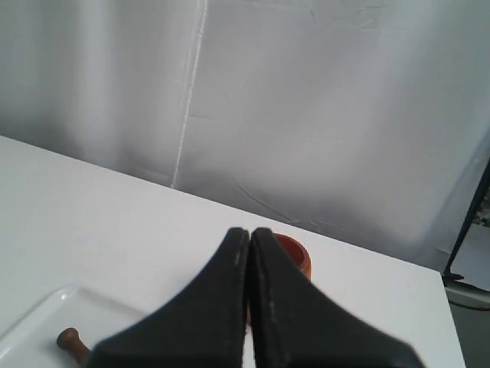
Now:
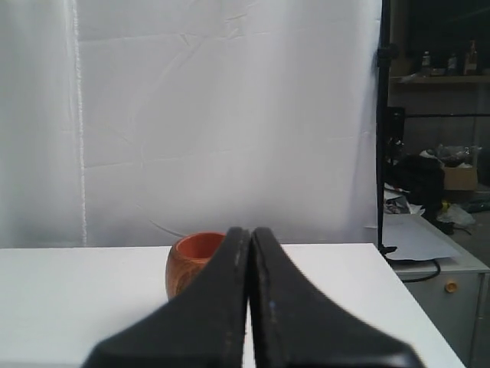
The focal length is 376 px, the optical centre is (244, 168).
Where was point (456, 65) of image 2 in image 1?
out of view
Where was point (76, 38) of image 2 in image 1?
out of view
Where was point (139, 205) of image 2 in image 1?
[227, 162]
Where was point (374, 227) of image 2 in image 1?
[448, 252]
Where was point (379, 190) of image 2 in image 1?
[466, 220]
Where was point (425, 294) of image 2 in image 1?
[475, 322]
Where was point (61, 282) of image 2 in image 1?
[150, 222]
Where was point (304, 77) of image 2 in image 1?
[430, 87]
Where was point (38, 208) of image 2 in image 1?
[142, 140]
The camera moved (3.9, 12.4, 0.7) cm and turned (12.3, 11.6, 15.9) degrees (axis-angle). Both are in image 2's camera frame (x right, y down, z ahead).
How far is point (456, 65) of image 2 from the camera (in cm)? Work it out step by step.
In image 1: out of view, so can't triangulate
Depth by eye ≈ 420.5 cm
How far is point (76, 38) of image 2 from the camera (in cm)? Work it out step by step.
In image 1: out of view, so can't triangulate
Depth by eye ≈ 72.7 cm
